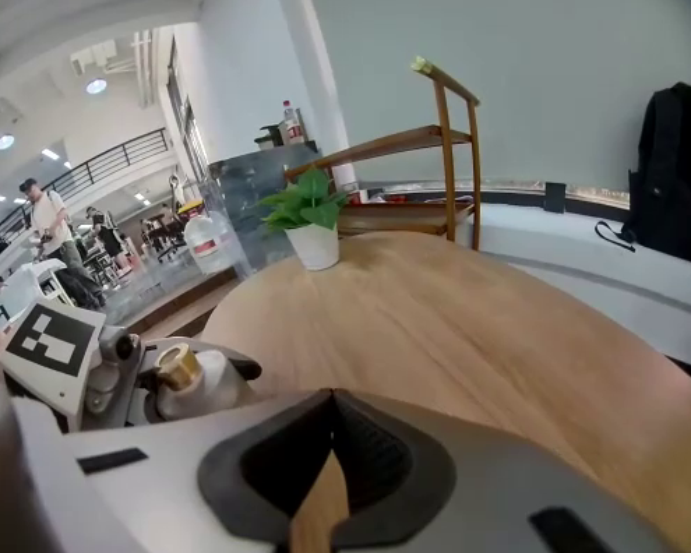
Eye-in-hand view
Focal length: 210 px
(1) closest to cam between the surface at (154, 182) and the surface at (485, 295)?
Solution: the surface at (485, 295)
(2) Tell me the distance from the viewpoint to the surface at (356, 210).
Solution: 1009 millimeters
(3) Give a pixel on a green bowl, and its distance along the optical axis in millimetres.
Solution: no green bowl in view
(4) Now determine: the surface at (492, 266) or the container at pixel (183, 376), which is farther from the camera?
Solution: the surface at (492, 266)
